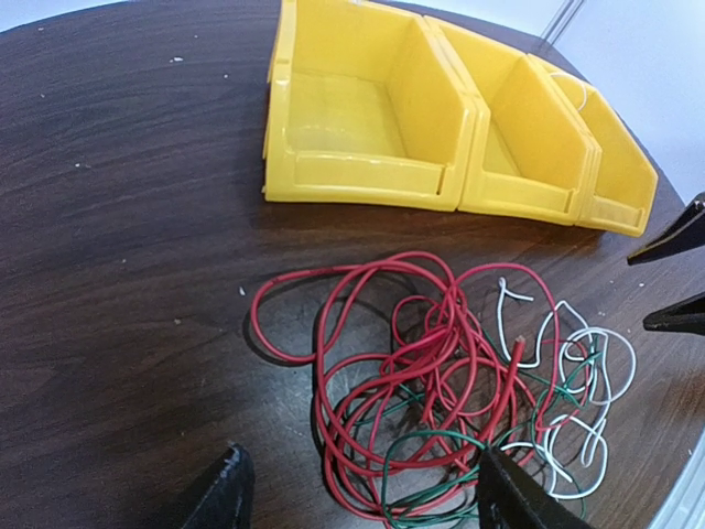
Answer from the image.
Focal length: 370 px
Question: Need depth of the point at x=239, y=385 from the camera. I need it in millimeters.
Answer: approximately 171 mm

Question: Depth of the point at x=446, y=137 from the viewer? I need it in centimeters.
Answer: approximately 22.4 cm

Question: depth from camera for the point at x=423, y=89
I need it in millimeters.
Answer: approximately 250 mm

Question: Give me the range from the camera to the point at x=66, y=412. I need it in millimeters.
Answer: approximately 135 mm

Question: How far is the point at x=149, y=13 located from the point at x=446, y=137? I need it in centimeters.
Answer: approximately 36.5 cm

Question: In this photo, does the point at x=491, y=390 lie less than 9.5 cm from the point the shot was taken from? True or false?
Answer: false

